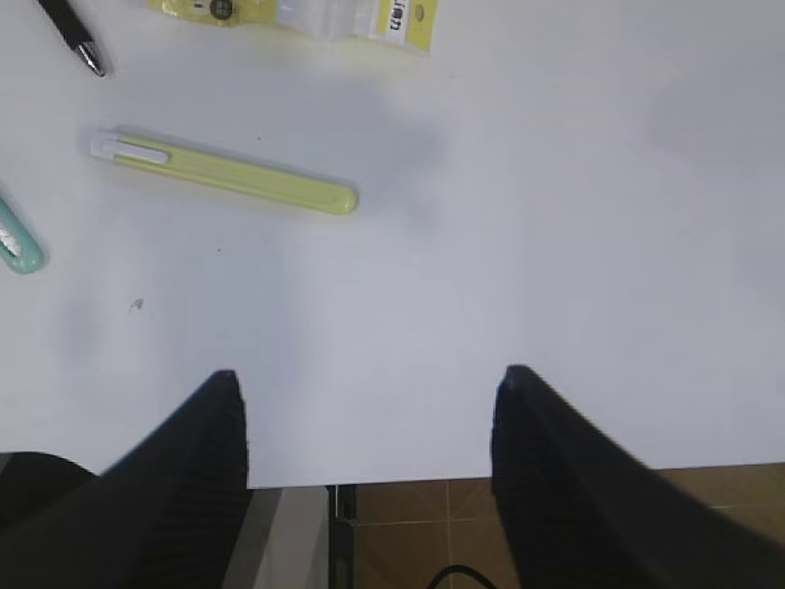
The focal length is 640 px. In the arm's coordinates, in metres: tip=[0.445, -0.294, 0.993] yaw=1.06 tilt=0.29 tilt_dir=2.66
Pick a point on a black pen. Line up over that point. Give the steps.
Black pen: at (72, 27)
Where the gripper would land: (360, 246)
Error right in the image: about -0.137 m
Error up in the image: about 0.105 m
Image right, in the arm's axes = (cos(yaw), sin(yaw)) = (cos(1.06), sin(1.06)) = (0.489, 0.872)
Image up, in the arm's axes = (-sin(yaw), cos(yaw)) = (-0.872, 0.489)
Move = error right * image right + error up * image up = -0.137 * (0.489, 0.872) + 0.105 * (-0.872, 0.489) = (-0.159, -0.068) m
Goal = tip + move = (0.445, -0.294) + (-0.159, -0.068) = (0.286, -0.362) m
Distance to move = sqrt((-0.159)^2 + (-0.068)^2) = 0.173 m
Lined up before moving (within 0.02 m)? 0.173 >= 0.02, so no
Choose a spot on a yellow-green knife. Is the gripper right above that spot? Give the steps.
Yellow-green knife: at (131, 151)
Where the gripper would land: (360, 246)
Error right in the image: about -0.109 m
Error up in the image: about 0.047 m
Image right, in the arm's axes = (cos(yaw), sin(yaw)) = (cos(1.06), sin(1.06)) = (0.489, 0.872)
Image up, in the arm's axes = (-sin(yaw), cos(yaw)) = (-0.872, 0.489)
Move = error right * image right + error up * image up = -0.109 * (0.489, 0.872) + 0.047 * (-0.872, 0.489) = (-0.094, -0.072) m
Goal = tip + move = (0.445, -0.294) + (-0.094, -0.072) = (0.351, -0.366) m
Distance to move = sqrt((-0.094)^2 + (-0.072)^2) = 0.118 m
Lined up (within 0.02 m)? 0.118 >= 0.02, so no
